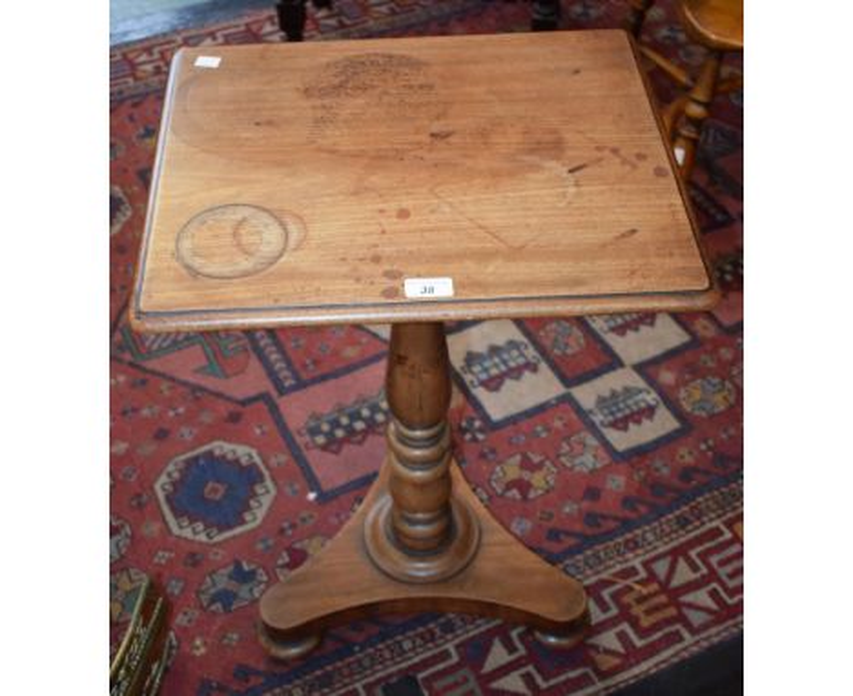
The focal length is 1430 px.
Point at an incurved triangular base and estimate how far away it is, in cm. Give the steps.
Position in the image: (374, 591)
Opposite edges: (265, 594), (575, 580)
Apparent size = √((575 - 265)² + (594 - 580)²) = 310 px
Physical size ≈ 43.4 cm
Distance from the camera = focal length · physical size / apparent size = 1430 · 43.4 / 310 = 200.2 cm
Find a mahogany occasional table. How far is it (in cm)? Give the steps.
Position in the image: (416, 255)
Opposite edges: (411, 42), (416, 605)
Apparent size = √((416 - 411)² + (605 - 42)²) = 563 px
Physical size ≈ 62.9 cm
Distance from the camera = focal length · physical size / apparent size = 1430 · 62.9 / 563 = 159.8 cm
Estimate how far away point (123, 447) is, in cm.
227.1
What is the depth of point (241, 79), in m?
1.680
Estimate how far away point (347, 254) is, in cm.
150.5
